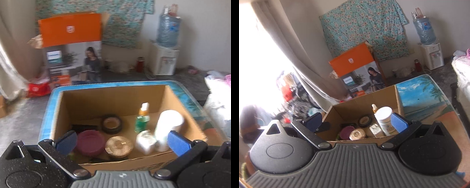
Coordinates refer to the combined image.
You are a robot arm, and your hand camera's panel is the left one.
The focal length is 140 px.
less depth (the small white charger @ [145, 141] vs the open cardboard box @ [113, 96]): The small white charger.
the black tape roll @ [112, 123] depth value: 42 cm.
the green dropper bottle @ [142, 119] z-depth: 38 cm.
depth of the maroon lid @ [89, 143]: 35 cm.
